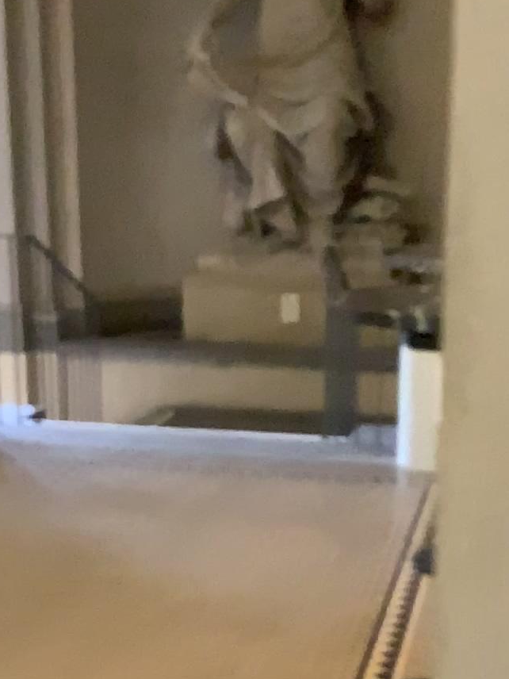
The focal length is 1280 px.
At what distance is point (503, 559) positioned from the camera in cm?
165

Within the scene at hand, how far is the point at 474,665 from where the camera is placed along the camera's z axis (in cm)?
167

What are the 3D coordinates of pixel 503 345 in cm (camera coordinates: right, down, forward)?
(32, 1, 161)

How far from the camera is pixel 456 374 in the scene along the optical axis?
5.37 ft

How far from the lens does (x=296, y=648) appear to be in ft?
12.3

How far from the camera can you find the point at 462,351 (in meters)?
1.63

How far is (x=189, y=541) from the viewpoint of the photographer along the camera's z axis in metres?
4.79

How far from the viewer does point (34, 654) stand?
376cm

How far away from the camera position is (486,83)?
1.57 m

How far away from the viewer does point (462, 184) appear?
63.9 inches
